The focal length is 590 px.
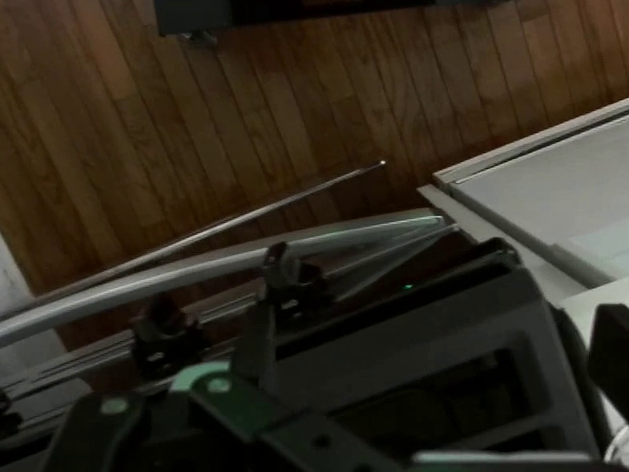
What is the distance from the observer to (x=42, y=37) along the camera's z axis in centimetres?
119.1

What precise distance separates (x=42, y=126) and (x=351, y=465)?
4.250ft

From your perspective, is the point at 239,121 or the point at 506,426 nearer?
the point at 506,426

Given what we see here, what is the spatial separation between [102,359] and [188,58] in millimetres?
858

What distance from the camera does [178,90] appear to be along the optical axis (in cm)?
120.4

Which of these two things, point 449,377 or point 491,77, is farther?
point 491,77

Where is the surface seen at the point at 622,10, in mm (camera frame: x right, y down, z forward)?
(604, -443, 1164)

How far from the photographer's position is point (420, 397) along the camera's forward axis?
1.097 feet

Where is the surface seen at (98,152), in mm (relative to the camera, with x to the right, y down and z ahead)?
(-447, -171, 1230)

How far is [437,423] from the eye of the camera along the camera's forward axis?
338mm

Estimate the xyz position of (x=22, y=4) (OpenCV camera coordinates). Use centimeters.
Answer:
(-57.0, -45.2, 118.1)

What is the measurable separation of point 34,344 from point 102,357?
831 millimetres

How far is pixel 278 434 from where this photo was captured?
92 millimetres

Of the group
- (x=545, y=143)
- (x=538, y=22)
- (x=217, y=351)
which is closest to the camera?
(x=217, y=351)

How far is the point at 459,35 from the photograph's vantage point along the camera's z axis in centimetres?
117.7

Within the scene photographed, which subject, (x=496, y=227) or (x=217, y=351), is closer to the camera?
(x=217, y=351)

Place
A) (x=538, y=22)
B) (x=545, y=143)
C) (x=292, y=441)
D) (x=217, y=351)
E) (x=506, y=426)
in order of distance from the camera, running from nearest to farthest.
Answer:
(x=292, y=441), (x=506, y=426), (x=217, y=351), (x=545, y=143), (x=538, y=22)

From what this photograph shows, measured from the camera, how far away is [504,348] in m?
0.302

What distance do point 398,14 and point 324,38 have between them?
0.497ft

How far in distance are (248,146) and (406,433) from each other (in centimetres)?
95.6

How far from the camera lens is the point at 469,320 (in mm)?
296

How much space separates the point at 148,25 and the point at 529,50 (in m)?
0.755

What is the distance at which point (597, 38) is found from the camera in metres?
1.176
